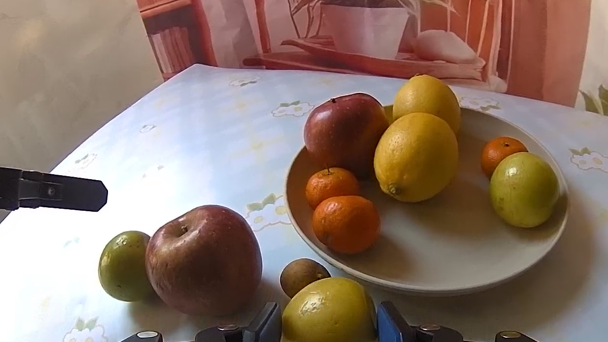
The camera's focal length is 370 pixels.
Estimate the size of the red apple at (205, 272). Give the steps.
Physical size ≈ 6.1 cm
Endpoints: (191, 209), (216, 316)
Size in pixels = sqrt((216 - 191)^2 + (316 - 209)^2) = 110 px
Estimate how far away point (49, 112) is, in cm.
78.6
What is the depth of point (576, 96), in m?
0.415
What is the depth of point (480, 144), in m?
0.281
